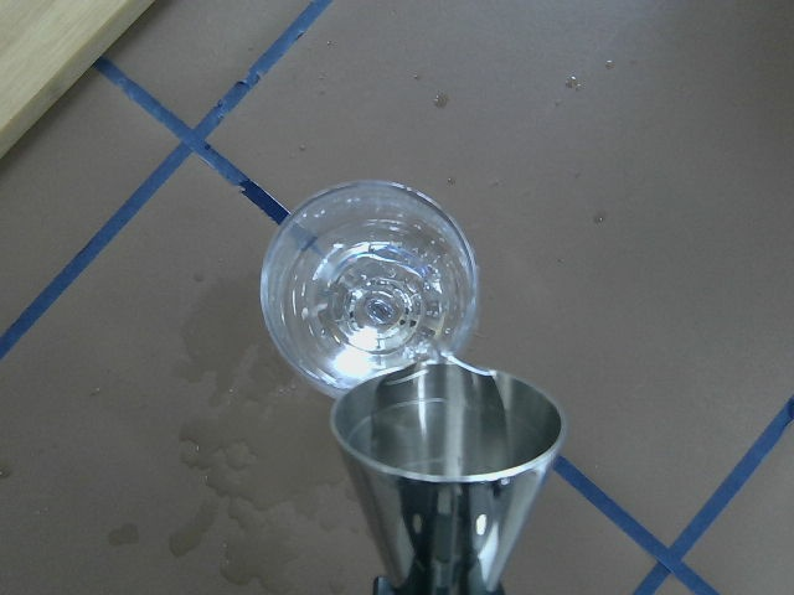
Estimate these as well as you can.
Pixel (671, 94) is 0 mm above the table.
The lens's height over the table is 360 mm.
